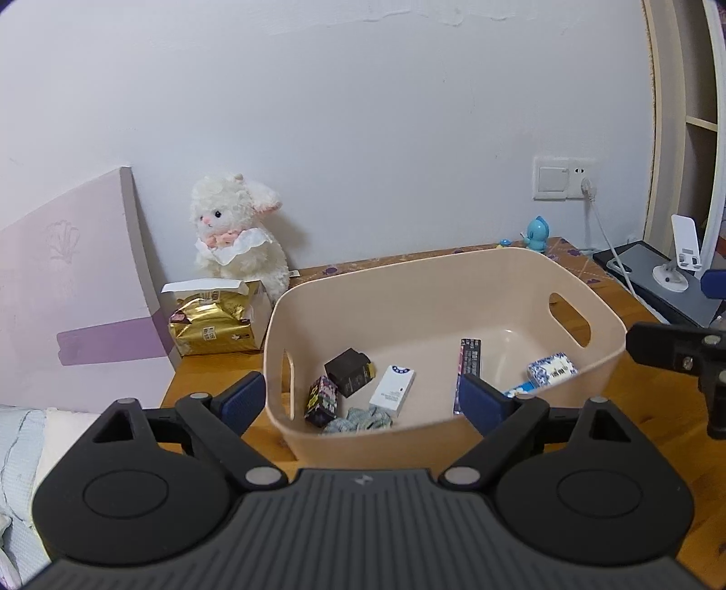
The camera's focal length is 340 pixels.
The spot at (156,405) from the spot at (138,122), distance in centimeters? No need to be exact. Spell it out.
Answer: sixty-one centimetres
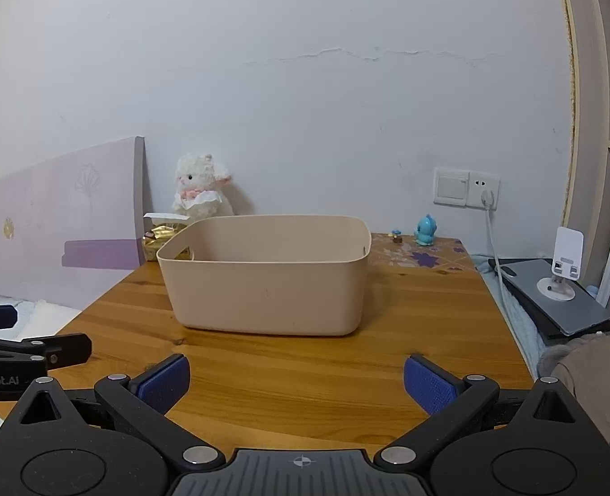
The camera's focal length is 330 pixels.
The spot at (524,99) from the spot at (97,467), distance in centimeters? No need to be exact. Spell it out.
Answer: ninety-five centimetres
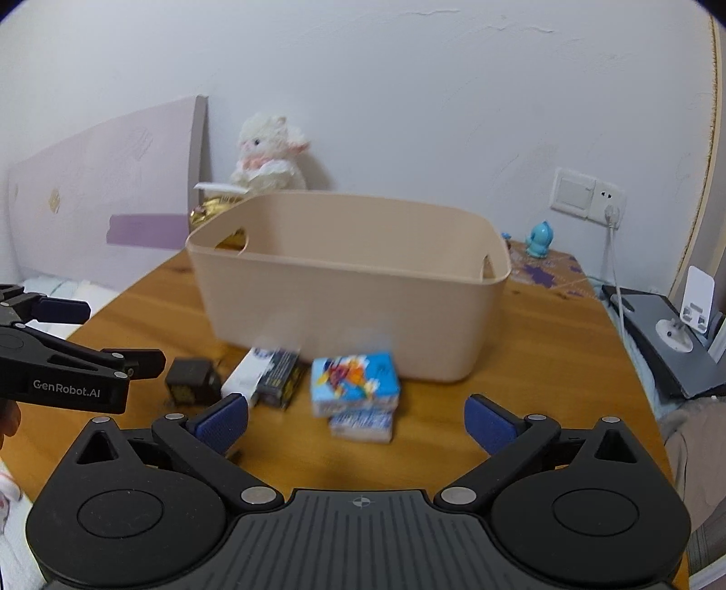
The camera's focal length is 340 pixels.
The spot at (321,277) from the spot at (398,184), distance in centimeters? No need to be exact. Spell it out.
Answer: forty-nine centimetres
